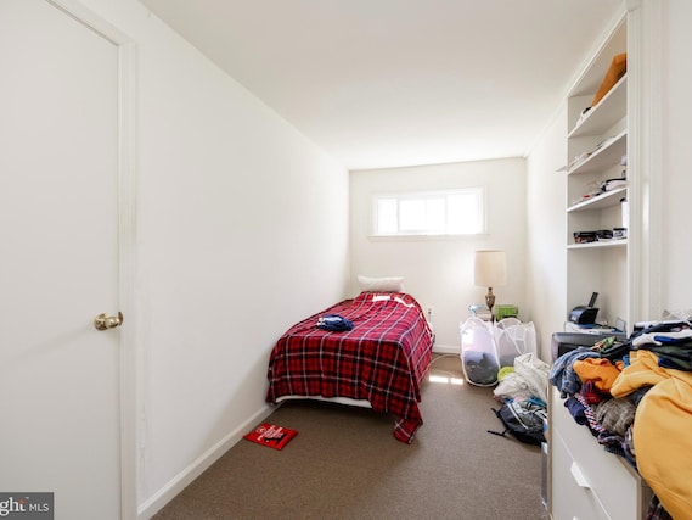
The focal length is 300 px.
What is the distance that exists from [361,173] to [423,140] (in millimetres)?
1354

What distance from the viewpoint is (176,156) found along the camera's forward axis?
64.9 inches

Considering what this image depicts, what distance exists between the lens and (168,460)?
1.57 m

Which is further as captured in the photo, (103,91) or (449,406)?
(449,406)

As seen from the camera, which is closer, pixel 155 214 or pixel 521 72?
pixel 155 214

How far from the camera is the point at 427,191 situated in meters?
3.96

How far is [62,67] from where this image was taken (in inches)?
46.2

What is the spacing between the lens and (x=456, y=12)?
1435 millimetres

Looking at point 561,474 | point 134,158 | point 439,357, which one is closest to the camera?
point 561,474

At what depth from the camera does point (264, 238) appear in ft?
7.89

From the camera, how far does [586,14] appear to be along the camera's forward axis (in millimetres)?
1415

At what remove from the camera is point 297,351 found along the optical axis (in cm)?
233

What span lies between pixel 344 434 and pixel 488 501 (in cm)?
96

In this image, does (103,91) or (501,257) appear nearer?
(103,91)

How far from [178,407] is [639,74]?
2759 millimetres

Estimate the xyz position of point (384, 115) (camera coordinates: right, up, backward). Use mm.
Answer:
(343, 1244, -2521)

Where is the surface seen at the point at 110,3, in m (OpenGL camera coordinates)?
(-1.03, 1.12, -1.34)

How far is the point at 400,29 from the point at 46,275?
1.93 metres

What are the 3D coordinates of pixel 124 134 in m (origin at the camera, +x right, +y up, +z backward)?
(-0.99, 0.56, -1.37)

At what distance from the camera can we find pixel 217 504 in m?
1.54

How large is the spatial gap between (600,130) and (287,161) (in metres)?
2.41

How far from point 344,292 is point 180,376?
272 centimetres

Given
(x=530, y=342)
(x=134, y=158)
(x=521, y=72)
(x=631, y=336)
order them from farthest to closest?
(x=530, y=342), (x=521, y=72), (x=134, y=158), (x=631, y=336)
